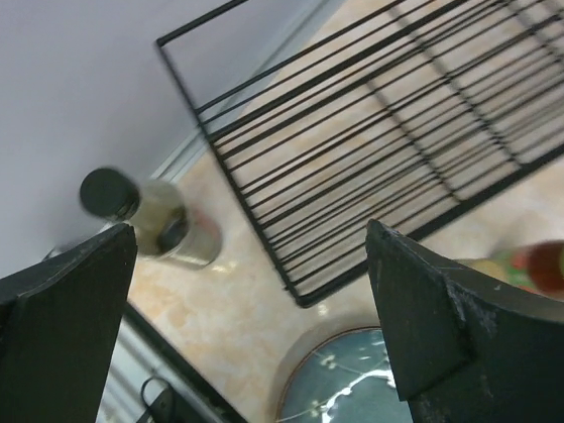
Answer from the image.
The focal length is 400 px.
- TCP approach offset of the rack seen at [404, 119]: 284 millimetres.
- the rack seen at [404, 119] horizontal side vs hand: Right.
